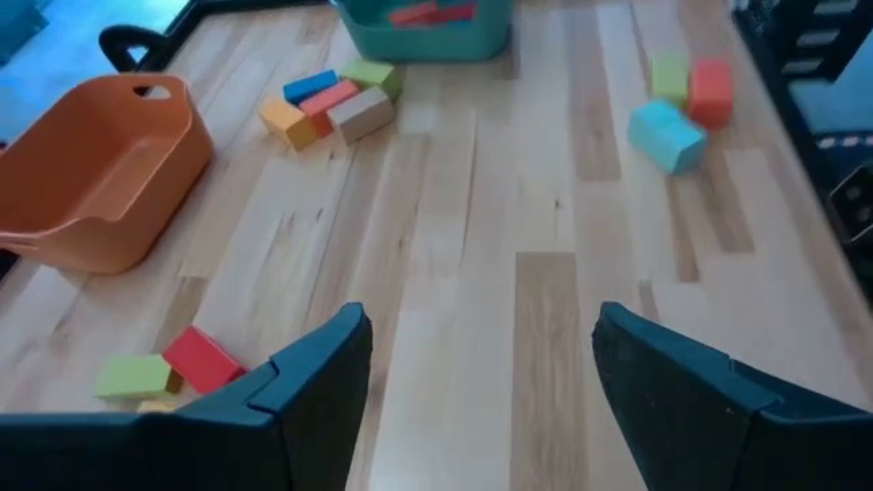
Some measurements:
For a vector drawn from the tan block at x=362, y=115 to the green block at x=138, y=377 in image coordinates, does its horizontal component point right or left?
Left.
Right or left: which direction should I push the orange cube at x=711, y=86 to close its gap with the photo's centre line?
Left.
Suppose the green block at x=138, y=377 gets flicked horizontally so it leaves the picture as soon as possible. Does it go left or right?
Left.
From the camera's view, the tan block at x=362, y=115 is not on which side of the orange cube at x=711, y=86: left or right?
Right.
